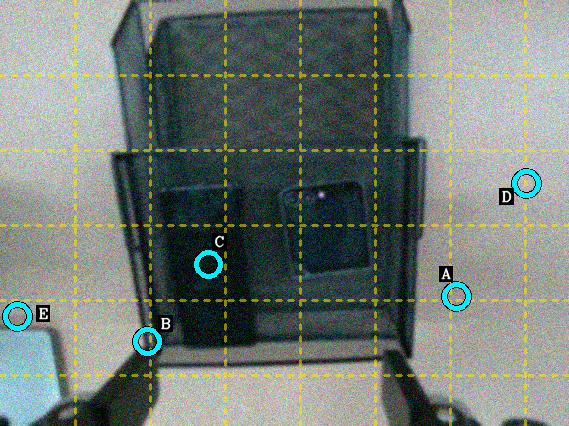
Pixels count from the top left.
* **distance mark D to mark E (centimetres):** 68
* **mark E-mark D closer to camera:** mark D
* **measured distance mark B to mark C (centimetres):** 10
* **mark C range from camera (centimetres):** 34
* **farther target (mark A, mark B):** mark A
